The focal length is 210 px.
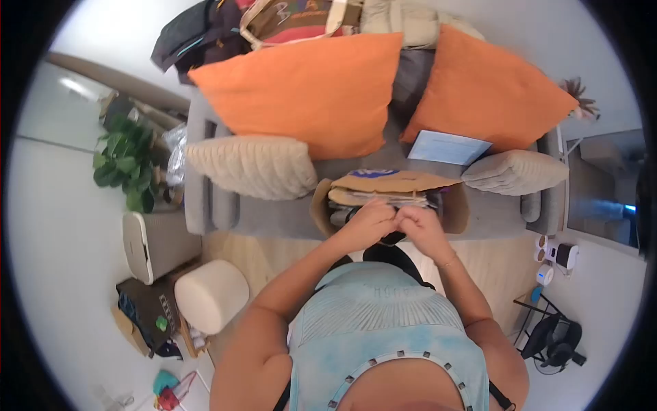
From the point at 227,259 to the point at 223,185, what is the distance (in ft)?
3.126

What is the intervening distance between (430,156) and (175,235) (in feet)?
4.710

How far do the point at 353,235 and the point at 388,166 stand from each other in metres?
0.567

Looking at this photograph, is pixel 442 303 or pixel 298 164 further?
pixel 298 164

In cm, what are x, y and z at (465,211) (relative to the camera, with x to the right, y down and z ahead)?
(31.2, 0.7, 41.2)

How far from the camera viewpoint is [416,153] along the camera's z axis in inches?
28.98

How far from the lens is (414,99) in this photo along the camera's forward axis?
2.107ft

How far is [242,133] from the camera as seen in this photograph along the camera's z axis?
55.8cm

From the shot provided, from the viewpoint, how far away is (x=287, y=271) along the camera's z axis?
34.9cm

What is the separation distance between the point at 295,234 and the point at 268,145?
507mm

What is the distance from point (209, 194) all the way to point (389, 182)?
2.496ft

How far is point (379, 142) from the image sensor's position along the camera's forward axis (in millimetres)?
758

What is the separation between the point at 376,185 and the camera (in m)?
0.452

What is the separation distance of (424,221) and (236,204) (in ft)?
2.712

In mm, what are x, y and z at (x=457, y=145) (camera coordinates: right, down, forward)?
(448, -220, 623)

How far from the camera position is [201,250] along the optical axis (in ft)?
4.431

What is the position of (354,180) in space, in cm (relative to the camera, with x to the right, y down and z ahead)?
(5.6, -6.3, 48.0)

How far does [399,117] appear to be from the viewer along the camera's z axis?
2.478 ft

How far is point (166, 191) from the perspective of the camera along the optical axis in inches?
50.00
